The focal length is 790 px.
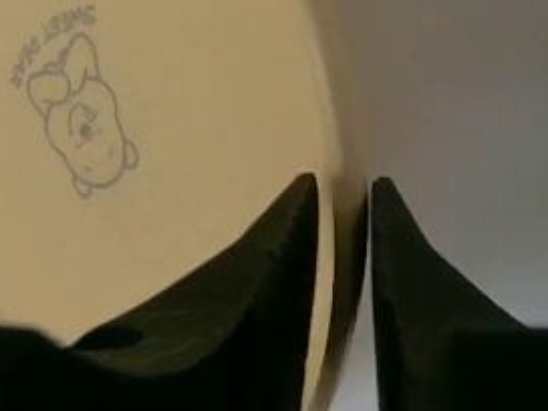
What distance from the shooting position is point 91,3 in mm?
187

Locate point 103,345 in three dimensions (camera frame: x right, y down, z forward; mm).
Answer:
(-15, 13, 78)

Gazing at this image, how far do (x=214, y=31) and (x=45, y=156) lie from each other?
67 millimetres

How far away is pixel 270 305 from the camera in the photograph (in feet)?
0.303

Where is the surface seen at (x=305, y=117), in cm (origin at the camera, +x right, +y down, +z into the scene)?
(0.7, -1.8, 16.4)

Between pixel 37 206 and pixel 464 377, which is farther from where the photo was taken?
pixel 37 206

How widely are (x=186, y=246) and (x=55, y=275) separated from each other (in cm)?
4.9

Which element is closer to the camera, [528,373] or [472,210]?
[528,373]

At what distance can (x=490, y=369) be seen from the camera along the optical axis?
0.109 feet

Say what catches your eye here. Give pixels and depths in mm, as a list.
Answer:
- plate [55, 17]: 195 mm

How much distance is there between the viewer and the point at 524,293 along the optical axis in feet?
0.659

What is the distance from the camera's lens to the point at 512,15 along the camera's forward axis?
0.601ft

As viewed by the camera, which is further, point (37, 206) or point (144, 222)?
point (37, 206)

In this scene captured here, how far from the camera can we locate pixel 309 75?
0.161 metres

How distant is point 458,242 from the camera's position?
204mm

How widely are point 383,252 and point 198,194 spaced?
0.088m

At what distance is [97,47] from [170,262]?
5.4 cm

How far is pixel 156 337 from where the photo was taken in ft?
0.258
